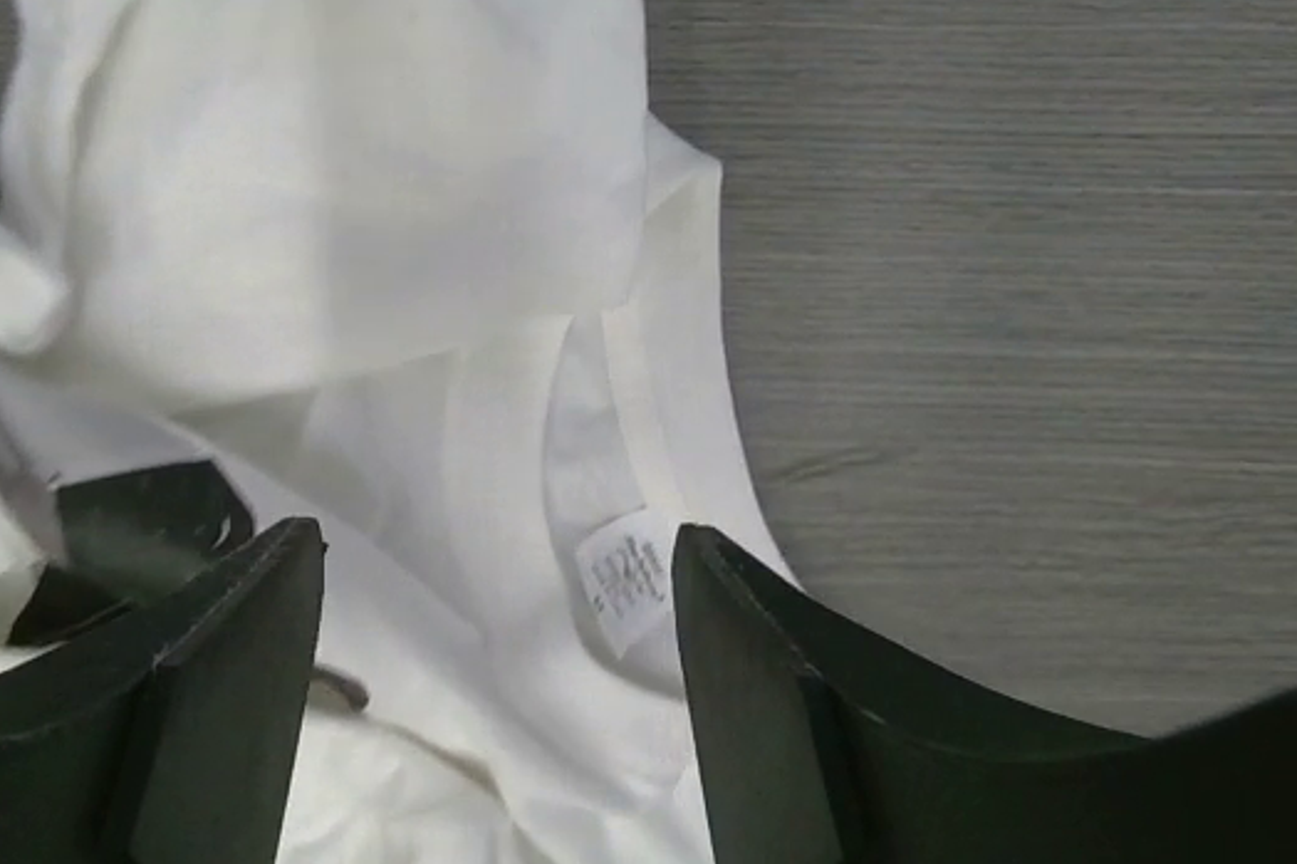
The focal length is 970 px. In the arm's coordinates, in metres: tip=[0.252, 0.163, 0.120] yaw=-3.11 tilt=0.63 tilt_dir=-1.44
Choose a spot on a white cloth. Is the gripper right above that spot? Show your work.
White cloth: pixel (350, 186)
Going straight down, the gripper lands at: (528, 407)
Offset right in the picture ≈ -0.039 m
Offset up in the picture ≈ 0.054 m
Picture right, in the arm's axes = (cos(yaw), sin(yaw)) = (cos(-3.11), sin(-3.11)) = (-1.000, -0.032)
Picture up, in the arm's axes = (-sin(yaw), cos(yaw)) = (0.032, -1.000)
Move = offset right × picture right + offset up × picture up = -0.039 × (-1.000, -0.032) + 0.054 × (0.032, -1.000) = (0.041, -0.053) m
Target = tip + move = (0.252, 0.163) + (0.041, -0.053) = (0.293, 0.110) m
Length of the move = √(0.041² + (-0.053)²) = 0.067 m
Lined up (within 0.02 m)? 0.067 ≥ 0.02, so no
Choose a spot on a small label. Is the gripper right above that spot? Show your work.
Small label: pixel (624, 563)
Going straight down, the gripper lands at: (528, 407)
Offset right in the picture ≈ 0.026 m
Offset up in the picture ≈ -0.042 m
Picture right, in the arm's axes = (cos(yaw), sin(yaw)) = (cos(-3.11), sin(-3.11)) = (-1.000, -0.032)
Picture up, in the arm's axes = (-sin(yaw), cos(yaw)) = (0.032, -1.000)
Move = offset right × picture right + offset up × picture up = 0.026 × (-1.000, -0.032) + (-0.042) × (0.032, -1.000) = (-0.027, 0.041) m
Target = tip + move = (0.252, 0.163) + (-0.027, 0.041) = (0.225, 0.204) m
Length of the move = √((-0.027)² + 0.041²) = 0.049 m
Lined up (within 0.02 m)? 0.049 ≥ 0.02, so no
